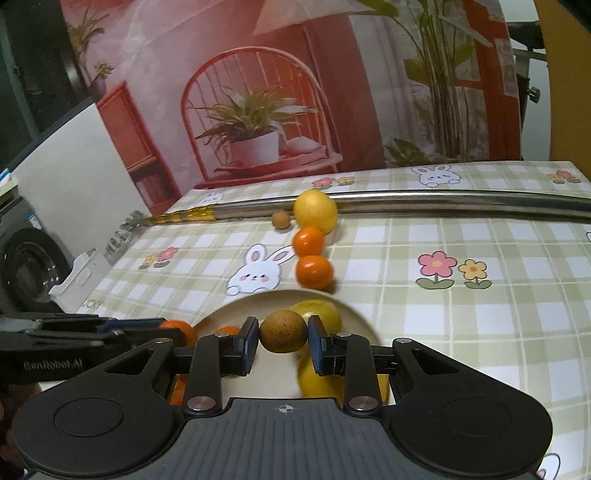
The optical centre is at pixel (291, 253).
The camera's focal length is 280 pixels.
Relative to the camera, what is the 3D location of the lemon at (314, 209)? Give three values in centimeters along the axes x forward, y right, z up.
(34.8, 4.1, 6.3)

